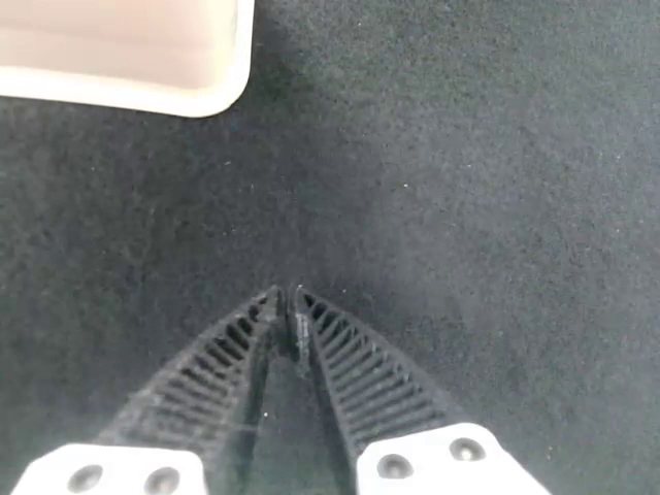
Query: Which is closer to where the photo was taken from, pixel [448, 29] or pixel [190, 74]?
Result: pixel [190, 74]
Query: How far is pixel [245, 81] from me, looking through this camera in centimetres? Digits only.
Result: 14.7
Query: how far between pixel [498, 344] and pixel [365, 54]
I need it in centimetres. Digits only.
Result: 10.5
Query: Depth of pixel [365, 54] from the viewer in centimetres? Digits only.
Result: 15.7
Query: camera to pixel [165, 303] distance pls
I need it in centimetres. Digits only.
Result: 13.5
Query: Work out how far pixel [498, 344] is from the camera's viewpoint. I need it in centimetres. Digits only.
Result: 15.1
Query: Work out how far pixel [290, 287] is from the camera's viewpoint. I need it in centimetres. Digits only.
Result: 14.2
